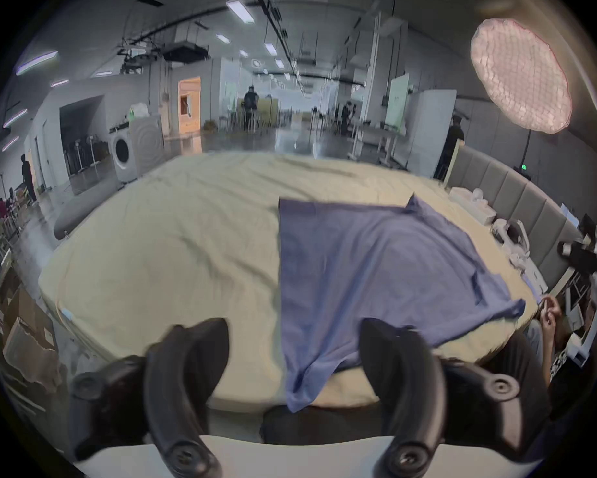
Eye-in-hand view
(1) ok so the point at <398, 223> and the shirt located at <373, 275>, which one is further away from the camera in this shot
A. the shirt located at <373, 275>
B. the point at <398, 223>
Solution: B.
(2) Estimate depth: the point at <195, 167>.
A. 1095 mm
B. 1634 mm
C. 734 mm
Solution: C.
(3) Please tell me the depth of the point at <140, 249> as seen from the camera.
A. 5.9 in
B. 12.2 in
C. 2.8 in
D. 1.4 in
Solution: B.
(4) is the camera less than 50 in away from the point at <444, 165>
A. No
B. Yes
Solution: A.
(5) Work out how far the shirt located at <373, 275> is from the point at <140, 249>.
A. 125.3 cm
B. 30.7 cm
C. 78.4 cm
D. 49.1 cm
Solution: D.
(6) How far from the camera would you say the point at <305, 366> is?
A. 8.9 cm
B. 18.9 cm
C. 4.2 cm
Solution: B.
